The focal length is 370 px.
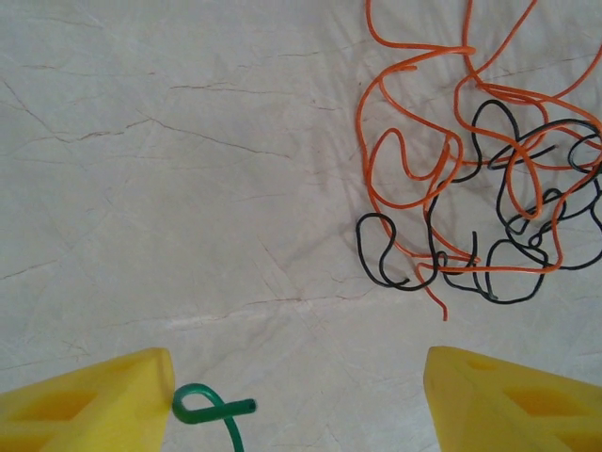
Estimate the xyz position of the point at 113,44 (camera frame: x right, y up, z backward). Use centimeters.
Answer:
(-7.0, 7.0, -14.0)

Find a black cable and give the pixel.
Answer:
[513,240]

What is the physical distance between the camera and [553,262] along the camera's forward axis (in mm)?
202

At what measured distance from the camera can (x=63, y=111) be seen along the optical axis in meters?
0.141

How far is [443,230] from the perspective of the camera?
18.5cm

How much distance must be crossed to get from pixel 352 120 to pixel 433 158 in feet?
0.146

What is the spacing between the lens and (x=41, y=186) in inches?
5.72

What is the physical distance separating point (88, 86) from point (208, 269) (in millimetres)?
87

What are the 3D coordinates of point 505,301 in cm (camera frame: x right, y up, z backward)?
(10.7, -3.8, -18.7)

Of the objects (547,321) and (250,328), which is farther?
(547,321)

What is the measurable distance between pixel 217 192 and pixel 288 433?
13.0 centimetres

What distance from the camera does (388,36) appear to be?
0.524 ft

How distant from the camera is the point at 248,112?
15.5 centimetres

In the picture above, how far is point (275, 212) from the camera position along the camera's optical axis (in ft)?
0.545

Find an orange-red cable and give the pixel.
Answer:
(410, 155)

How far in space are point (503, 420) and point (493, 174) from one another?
0.497 ft

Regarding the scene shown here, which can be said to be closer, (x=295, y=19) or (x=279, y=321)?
(x=295, y=19)

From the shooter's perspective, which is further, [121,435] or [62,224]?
[62,224]

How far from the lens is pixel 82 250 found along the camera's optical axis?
153mm
